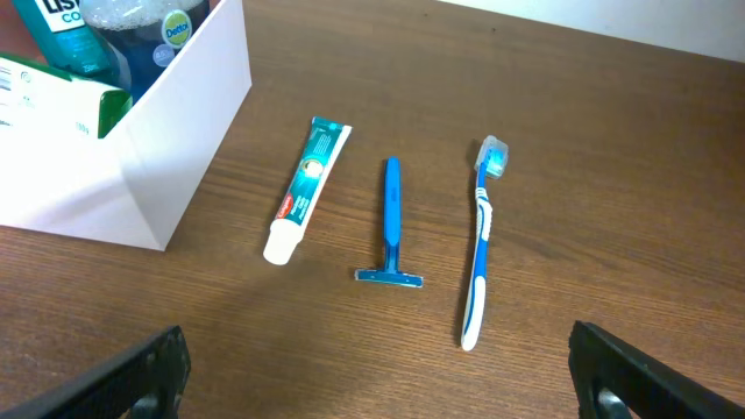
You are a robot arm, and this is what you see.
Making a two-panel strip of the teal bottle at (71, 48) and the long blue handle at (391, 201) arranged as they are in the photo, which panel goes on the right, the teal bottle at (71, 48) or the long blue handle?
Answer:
The long blue handle
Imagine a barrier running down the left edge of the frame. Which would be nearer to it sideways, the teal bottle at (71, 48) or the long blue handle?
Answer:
The teal bottle
